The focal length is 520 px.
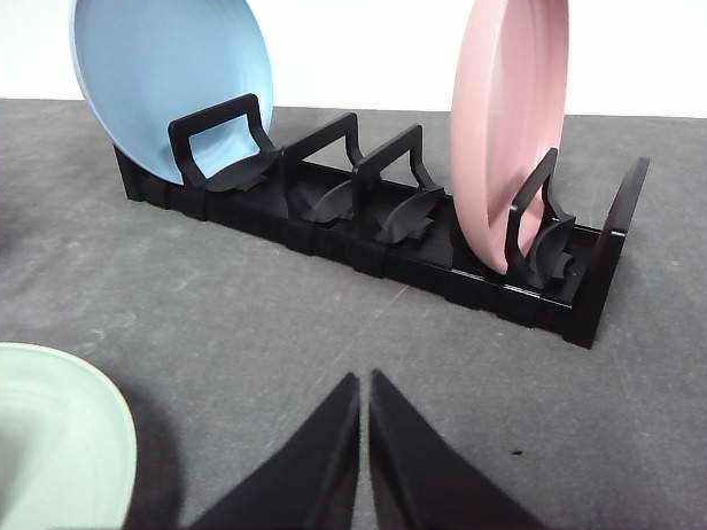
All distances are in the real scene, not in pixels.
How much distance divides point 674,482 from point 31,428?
0.302 meters

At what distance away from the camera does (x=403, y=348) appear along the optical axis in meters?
0.309

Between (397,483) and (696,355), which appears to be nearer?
(397,483)

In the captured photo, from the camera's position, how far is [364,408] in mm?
255

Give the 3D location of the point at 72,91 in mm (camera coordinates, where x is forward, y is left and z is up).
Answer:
(738, 393, 244)

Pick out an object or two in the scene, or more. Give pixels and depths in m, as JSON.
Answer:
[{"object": "rack", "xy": [364, 233], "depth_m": 0.368}]

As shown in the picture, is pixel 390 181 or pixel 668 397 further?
pixel 390 181

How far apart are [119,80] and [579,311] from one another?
37.6 centimetres

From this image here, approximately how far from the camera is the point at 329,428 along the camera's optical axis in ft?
0.311

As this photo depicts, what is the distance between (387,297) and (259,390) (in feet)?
0.363

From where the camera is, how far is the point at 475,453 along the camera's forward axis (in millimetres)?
247

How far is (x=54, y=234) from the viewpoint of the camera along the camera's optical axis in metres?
0.421

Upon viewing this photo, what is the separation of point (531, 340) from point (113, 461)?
233 millimetres

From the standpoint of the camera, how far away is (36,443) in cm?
24.7

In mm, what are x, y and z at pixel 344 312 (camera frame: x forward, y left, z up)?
(338, 6, -31)

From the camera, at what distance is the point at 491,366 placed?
0.296 meters

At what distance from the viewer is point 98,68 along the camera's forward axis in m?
0.394
